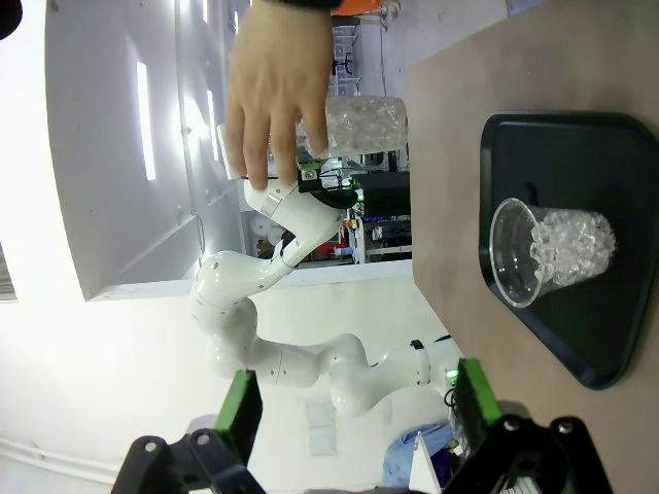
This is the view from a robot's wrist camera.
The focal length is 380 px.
How distant is point 106,323 from point 21,187 in metres? Leave out the unit.
0.72

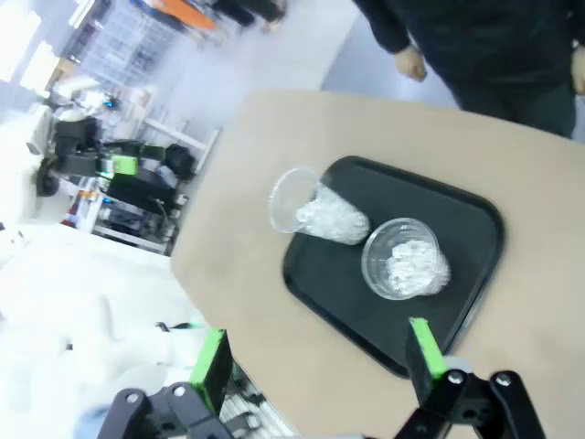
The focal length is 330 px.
How distant is point 290,147 from point 298,384 in metres? Leave out the unit.
0.50

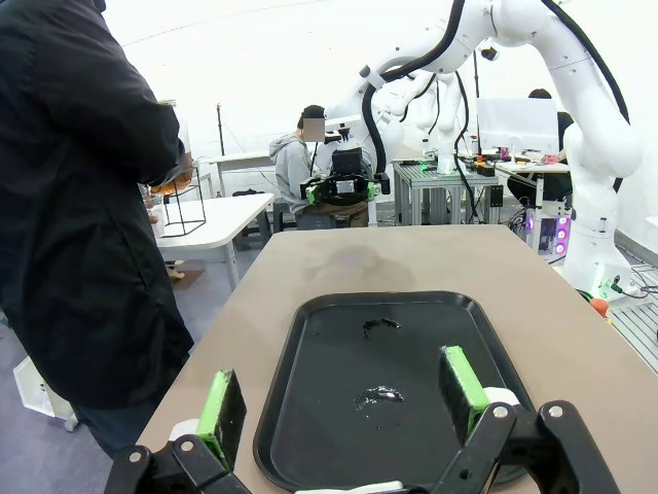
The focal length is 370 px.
How distant is point 251,204 from point 287,356 in metres? Leave out the unit.
0.90

